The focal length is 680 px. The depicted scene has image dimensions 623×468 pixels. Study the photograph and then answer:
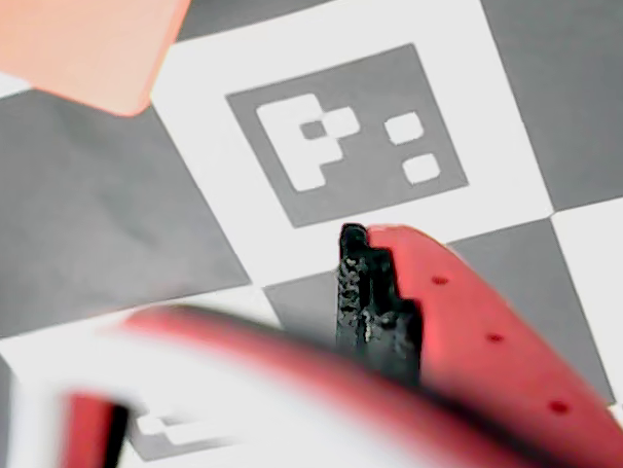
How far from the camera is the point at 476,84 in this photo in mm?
197

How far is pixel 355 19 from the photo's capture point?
0.19 metres

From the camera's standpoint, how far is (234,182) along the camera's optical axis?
8.73 inches

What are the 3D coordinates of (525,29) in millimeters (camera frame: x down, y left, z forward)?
(-58, -61, 186)

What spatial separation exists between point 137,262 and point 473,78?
0.435 ft

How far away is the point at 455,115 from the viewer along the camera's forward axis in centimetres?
20.3

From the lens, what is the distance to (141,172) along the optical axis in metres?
0.22

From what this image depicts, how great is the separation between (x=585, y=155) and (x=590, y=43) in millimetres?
37

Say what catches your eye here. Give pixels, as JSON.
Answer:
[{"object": "orange cube", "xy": [79, 42]}]

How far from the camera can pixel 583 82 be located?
0.633 feet

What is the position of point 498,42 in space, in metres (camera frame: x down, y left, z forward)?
(-0.055, -0.053, 0.189)

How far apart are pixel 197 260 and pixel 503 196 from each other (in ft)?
0.35

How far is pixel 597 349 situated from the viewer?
0.26 m

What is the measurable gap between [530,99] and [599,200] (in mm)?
45

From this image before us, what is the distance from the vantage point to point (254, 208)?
0.23 meters
